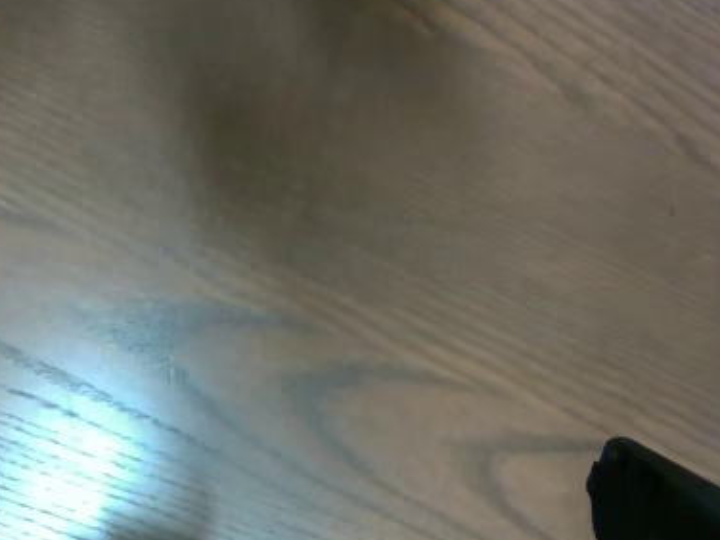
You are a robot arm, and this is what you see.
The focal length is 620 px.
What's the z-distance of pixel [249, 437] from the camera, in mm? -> 339
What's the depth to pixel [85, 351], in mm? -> 315
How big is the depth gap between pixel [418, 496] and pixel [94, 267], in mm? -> 50
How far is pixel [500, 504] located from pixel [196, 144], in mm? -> 272
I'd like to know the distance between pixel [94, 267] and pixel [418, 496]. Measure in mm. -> 223
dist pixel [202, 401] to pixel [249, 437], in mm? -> 33
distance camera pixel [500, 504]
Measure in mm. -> 379
